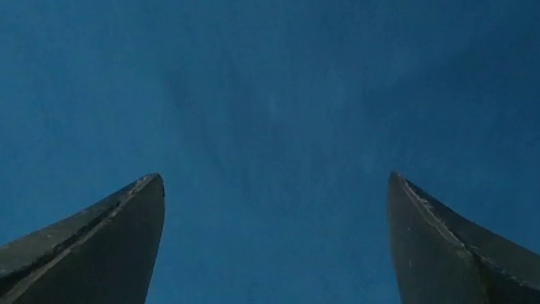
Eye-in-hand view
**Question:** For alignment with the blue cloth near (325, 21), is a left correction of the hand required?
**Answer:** no

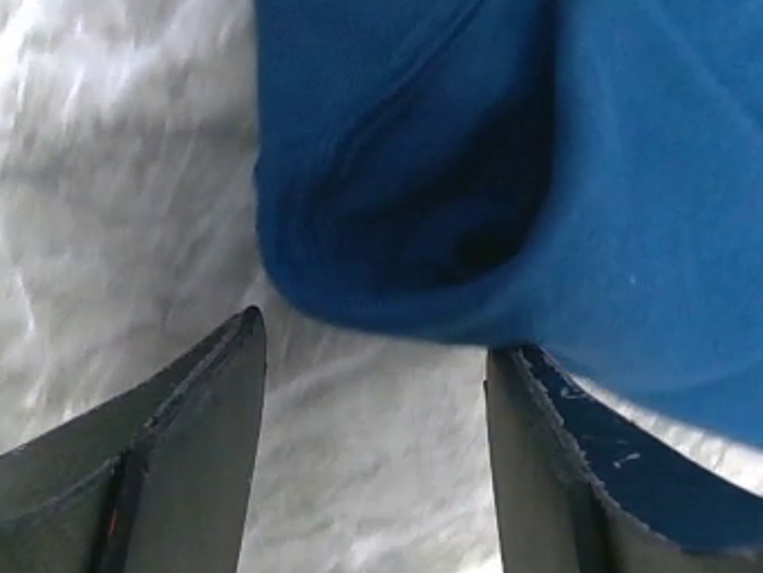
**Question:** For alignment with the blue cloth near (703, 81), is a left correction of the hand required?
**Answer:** no

